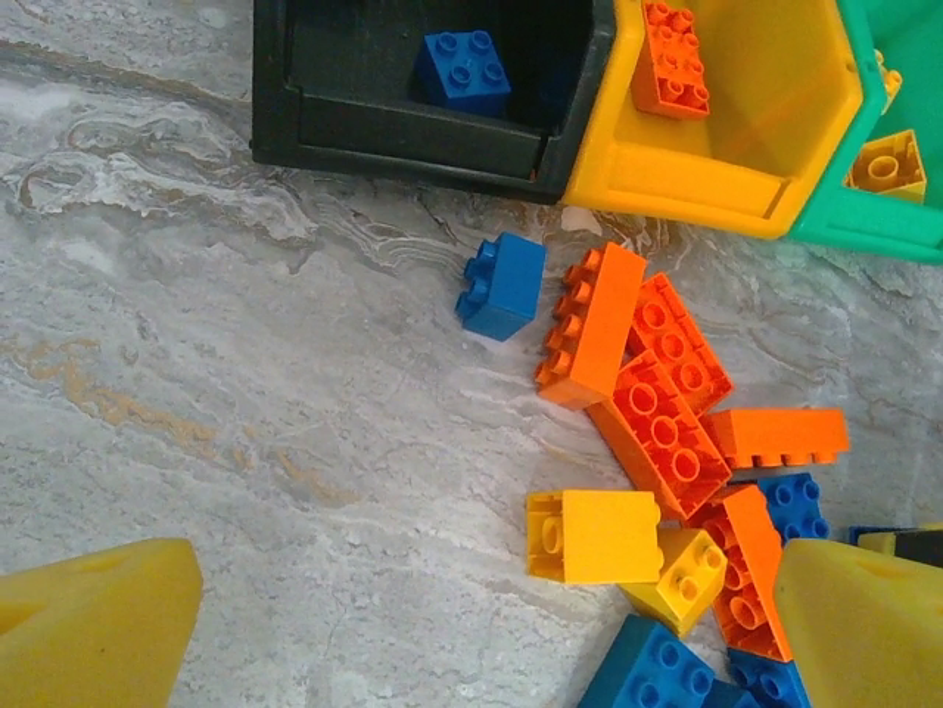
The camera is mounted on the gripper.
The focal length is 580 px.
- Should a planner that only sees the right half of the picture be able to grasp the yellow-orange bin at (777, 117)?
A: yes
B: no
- A
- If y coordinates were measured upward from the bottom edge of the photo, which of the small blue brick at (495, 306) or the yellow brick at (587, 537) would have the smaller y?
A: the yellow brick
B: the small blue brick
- A
